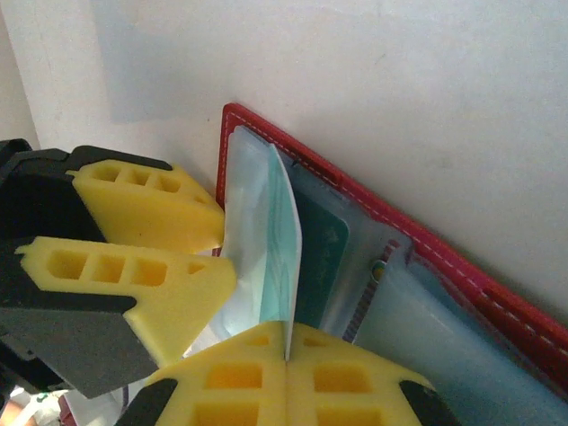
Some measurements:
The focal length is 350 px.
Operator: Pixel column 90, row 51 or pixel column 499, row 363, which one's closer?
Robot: pixel column 499, row 363
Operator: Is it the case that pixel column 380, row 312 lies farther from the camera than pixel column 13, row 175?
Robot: nope
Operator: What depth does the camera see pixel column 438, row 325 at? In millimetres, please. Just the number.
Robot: 75
